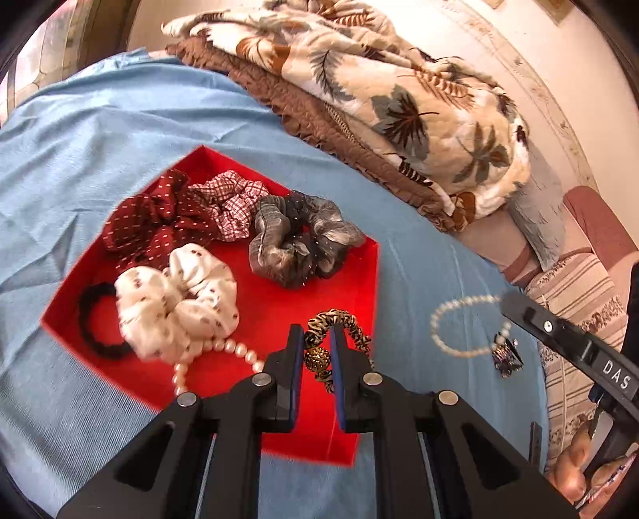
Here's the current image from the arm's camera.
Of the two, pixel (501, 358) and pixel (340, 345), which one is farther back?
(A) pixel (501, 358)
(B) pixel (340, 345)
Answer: A
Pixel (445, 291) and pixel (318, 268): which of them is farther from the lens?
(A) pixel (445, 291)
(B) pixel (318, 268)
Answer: A
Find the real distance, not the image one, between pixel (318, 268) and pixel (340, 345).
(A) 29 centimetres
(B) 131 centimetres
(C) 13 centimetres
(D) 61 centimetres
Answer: C
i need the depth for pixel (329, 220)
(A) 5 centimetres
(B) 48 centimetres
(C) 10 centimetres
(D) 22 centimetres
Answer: D
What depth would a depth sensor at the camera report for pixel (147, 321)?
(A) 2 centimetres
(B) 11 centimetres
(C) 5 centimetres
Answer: B
